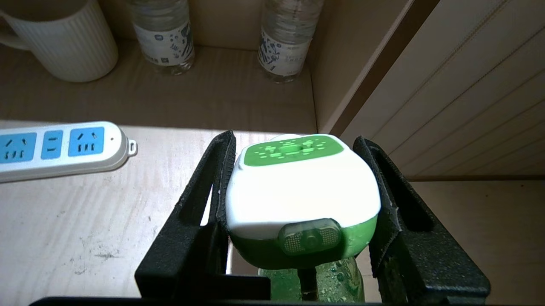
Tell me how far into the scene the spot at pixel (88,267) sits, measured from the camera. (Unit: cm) I'd say 26.7 cm.
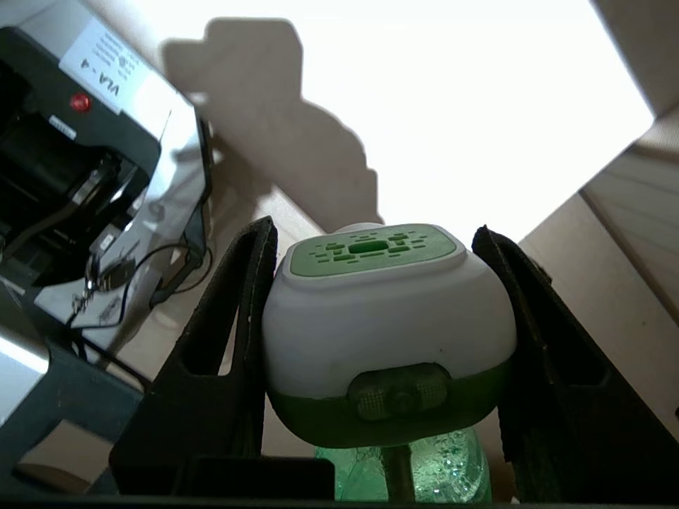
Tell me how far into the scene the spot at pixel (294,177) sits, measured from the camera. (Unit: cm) I'd say 26.9 cm.
